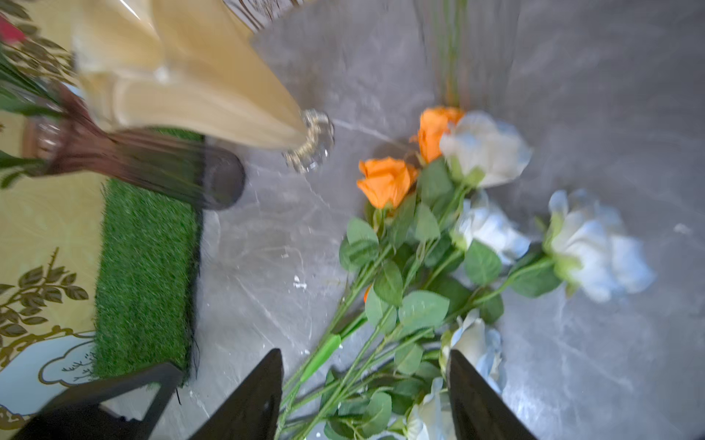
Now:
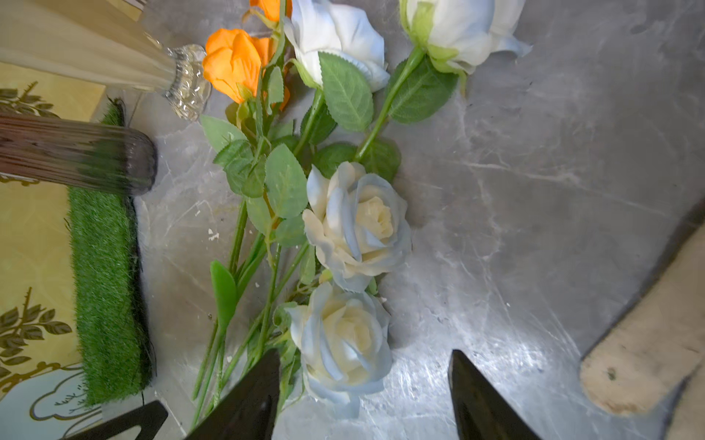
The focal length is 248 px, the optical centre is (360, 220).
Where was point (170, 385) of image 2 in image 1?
[213, 392]
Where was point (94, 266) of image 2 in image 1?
[140, 250]
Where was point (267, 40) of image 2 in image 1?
[416, 172]
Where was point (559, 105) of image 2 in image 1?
[632, 334]
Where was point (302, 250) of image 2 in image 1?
[403, 344]
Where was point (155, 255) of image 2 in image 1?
[220, 269]
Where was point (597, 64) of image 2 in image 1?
[664, 322]
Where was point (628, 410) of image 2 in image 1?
out of view
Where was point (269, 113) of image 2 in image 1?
[404, 232]
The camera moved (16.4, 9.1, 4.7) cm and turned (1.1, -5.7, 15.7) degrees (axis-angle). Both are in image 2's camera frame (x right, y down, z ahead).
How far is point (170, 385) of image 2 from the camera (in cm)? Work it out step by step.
Match in image 1: (213, 392)
Lens distortion: small, but non-square pixels can throw off triangulation
Depth by eye ≈ 36.6 cm
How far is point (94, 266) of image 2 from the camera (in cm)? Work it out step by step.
Match in image 1: (140, 250)
Lens distortion: small
With the camera's turn undone = (140, 250) rotated by (-1.1, 5.7, -15.7) degrees = (195, 304)
Disparity in x = 195 − 94 = 101 px
Pixels from centre = 195 − 360 = -165 px
Depth = (focal length × move right − pixels from centre × move ahead) ÷ disparity = (248 × 16.4 − (-165) × 4.7) ÷ 101 = (4067.2 − (-775.5)) ÷ 101 = 4842.7 ÷ 101 = 47.9 cm
